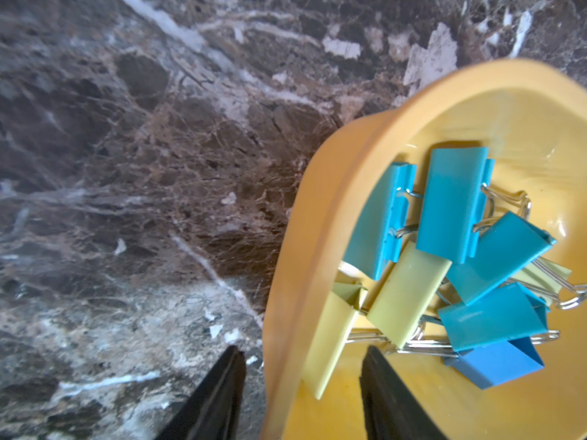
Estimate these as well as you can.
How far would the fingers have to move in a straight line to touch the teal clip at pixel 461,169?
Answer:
Close to 102 mm.
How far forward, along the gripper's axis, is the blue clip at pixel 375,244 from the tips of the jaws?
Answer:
33 mm along the approach axis.
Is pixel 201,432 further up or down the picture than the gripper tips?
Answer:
Pixel 201,432 is further down in the picture.
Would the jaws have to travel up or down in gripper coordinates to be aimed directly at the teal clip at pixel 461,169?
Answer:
Go up.
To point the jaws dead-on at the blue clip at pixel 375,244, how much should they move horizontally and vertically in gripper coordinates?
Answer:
Shift 32 mm right and 27 mm up.
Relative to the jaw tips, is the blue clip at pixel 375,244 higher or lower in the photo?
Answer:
In the photo, the blue clip at pixel 375,244 appears higher than the jaw tips.
